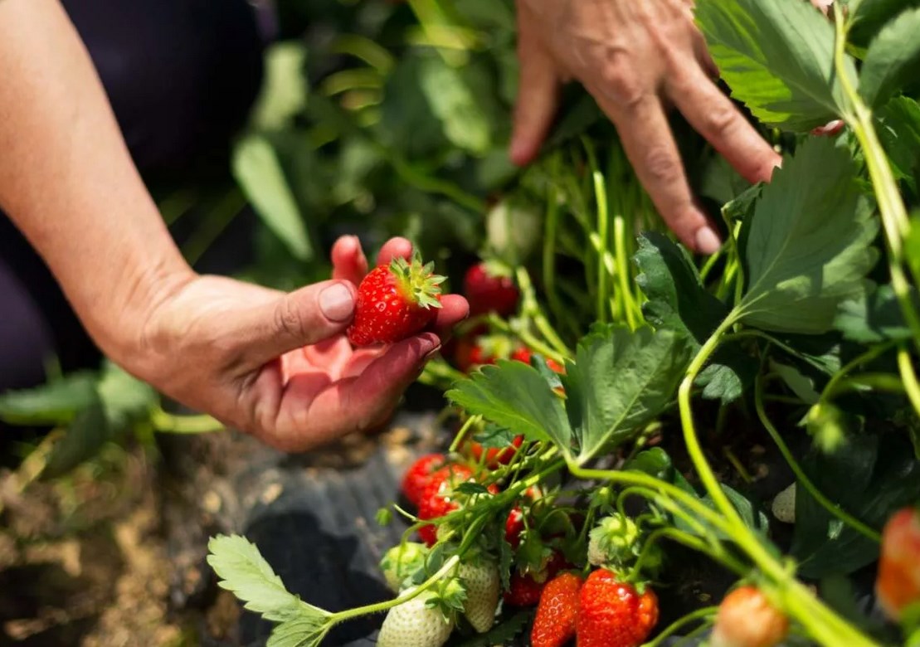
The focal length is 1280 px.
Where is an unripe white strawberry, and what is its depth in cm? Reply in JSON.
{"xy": [480, 594], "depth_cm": 55.3}
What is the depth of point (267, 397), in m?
0.600
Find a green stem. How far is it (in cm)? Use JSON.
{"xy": [801, 473], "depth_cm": 50.1}
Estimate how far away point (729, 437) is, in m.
0.584
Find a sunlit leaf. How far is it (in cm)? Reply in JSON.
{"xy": [807, 242], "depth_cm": 48.6}
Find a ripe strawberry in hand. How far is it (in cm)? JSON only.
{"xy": [395, 302], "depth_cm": 51.9}
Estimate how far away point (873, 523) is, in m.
0.494
